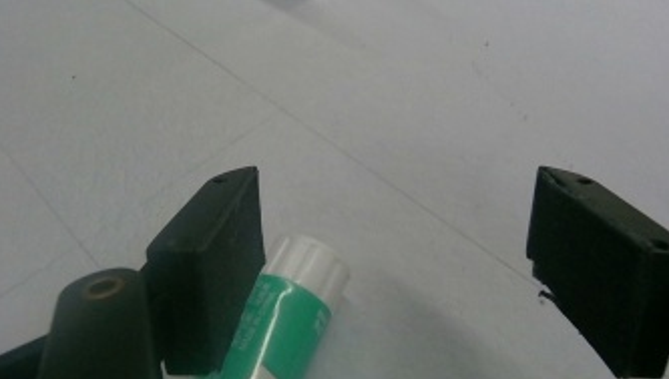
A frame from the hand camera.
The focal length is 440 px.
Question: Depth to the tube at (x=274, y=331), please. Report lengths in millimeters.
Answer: 113 mm

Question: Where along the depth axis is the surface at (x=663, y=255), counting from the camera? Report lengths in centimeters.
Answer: 6.3 cm

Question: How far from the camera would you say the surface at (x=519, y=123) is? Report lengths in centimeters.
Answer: 19.0 cm

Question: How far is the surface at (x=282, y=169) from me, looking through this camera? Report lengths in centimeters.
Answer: 17.5 cm

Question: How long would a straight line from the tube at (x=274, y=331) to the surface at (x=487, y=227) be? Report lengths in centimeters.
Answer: 8.8 cm

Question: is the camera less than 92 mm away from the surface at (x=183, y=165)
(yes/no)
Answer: no

